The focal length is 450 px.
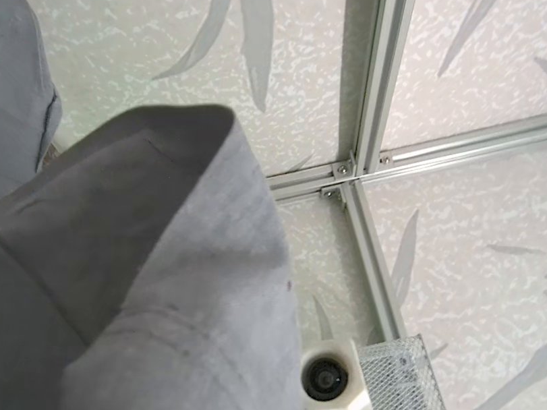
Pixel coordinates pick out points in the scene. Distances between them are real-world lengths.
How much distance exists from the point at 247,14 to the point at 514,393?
535 millimetres

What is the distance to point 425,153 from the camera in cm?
71.5

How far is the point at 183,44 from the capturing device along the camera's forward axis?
48.6 cm

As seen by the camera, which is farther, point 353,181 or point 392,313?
point 353,181

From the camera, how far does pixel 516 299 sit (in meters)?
0.640

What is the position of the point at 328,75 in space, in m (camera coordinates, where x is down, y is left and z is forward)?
(-0.142, -0.063, 0.570)

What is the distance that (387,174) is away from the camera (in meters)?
0.714

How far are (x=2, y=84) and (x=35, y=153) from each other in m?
0.046

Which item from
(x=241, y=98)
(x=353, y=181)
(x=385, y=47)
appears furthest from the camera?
(x=353, y=181)

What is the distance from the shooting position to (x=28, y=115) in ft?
1.020

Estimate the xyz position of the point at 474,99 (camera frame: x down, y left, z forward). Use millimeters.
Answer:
(-131, -272, 666)

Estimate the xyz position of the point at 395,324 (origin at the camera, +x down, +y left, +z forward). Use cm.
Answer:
(15.0, -16.0, 60.8)

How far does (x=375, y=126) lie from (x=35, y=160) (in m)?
0.422

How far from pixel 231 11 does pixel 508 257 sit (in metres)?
0.490

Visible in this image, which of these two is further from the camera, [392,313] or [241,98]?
[392,313]

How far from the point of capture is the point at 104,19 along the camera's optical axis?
440 mm

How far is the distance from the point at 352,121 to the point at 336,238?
0.160 m

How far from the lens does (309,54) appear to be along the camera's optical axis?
53.7 centimetres

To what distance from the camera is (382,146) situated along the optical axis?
0.705 metres

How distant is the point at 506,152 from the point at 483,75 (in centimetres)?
15.6

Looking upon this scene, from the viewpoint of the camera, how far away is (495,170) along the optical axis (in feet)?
2.383

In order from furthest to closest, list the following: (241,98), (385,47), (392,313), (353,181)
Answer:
(353,181) → (392,313) → (241,98) → (385,47)
